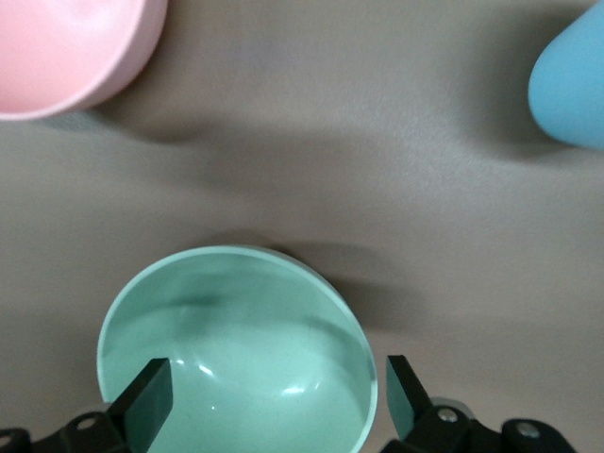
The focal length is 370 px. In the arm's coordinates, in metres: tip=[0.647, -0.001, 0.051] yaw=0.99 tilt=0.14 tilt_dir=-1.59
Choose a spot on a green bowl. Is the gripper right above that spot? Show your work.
Green bowl: at (267, 349)
Where the gripper would land: (294, 315)
Gap right in the picture ~ -0.017 m
Gap up in the picture ~ -0.023 m
Picture right, in the arm's axes = (cos(yaw), sin(yaw)) = (cos(0.99), sin(0.99)) = (0.549, 0.836)
Picture up, in the arm's axes = (-sin(yaw), cos(yaw)) = (-0.836, 0.549)
Move = gap right * picture right + gap up * picture up = -0.017 * (0.549, 0.836) + (-0.023) * (-0.836, 0.549) = (0.010, -0.027) m
Goal = tip + move = (0.647, -0.001) + (0.010, -0.027) = (0.657, -0.028) m
Length of the move = sqrt(0.010**2 + (-0.027)**2) = 0.029 m
Lined up (within 0.02 m)? 0.029 >= 0.02, so no
